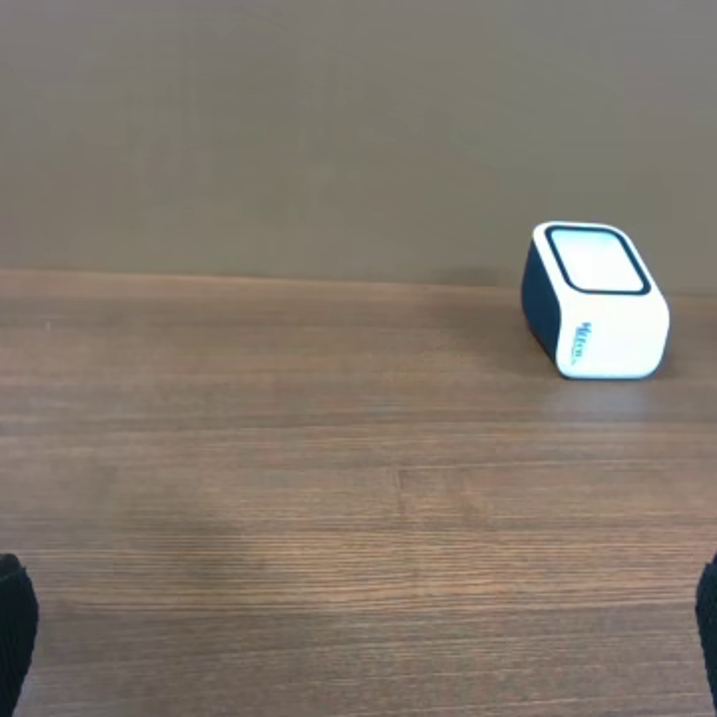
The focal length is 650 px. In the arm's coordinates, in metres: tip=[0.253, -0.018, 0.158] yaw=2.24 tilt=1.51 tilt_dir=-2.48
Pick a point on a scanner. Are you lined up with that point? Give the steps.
Scanner: pixel (596, 299)
Spot straight below the gripper: below the image
Error right in the image ≈ 0.179 m
Error up in the image ≈ 0.379 m
Image right, in the arm's axes = (cos(yaw), sin(yaw)) = (cos(2.24), sin(2.24)) = (-0.620, 0.784)
Image up, in the arm's axes = (-sin(yaw), cos(yaw)) = (-0.784, -0.620)
Move = error right · image right + error up · image up = 0.179 · (-0.620, 0.784) + 0.379 · (-0.784, -0.620) = (-0.408, -0.095) m
Target = tip + move = (0.253, -0.018) + (-0.408, -0.095) = (-0.155, -0.113) m
Distance to move = √((-0.408)² + (-0.095)²) = 0.419 m
Lined up (within 0.02 m)? 0.419 ≥ 0.02, so no
